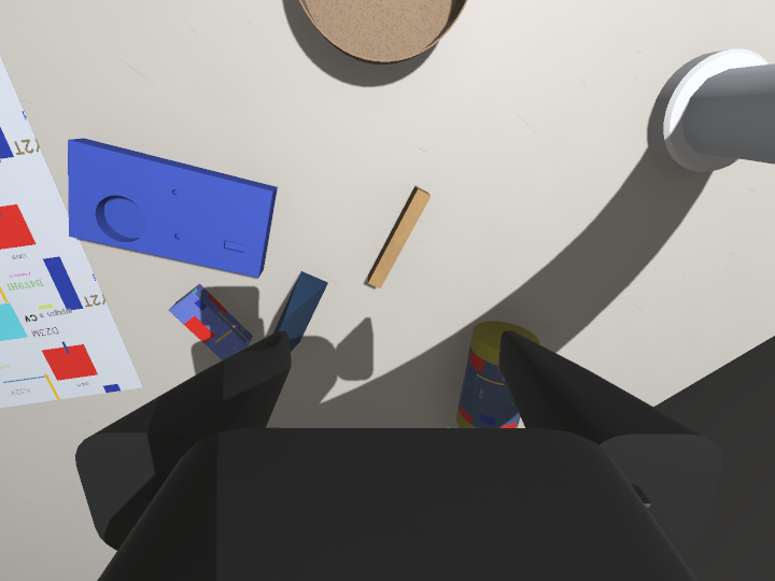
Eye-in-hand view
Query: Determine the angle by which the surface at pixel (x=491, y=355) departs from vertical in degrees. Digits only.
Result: 50
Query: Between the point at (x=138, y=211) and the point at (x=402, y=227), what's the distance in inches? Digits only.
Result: 8
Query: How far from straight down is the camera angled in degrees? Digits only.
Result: 23
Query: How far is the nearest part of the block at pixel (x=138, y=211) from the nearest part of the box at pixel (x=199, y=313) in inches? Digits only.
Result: 1
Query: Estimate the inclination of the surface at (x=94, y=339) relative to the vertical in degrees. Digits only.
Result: 90
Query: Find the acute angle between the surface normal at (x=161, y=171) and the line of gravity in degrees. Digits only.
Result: 0
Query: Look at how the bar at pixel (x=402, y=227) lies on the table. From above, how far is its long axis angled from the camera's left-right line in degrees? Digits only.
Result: 63
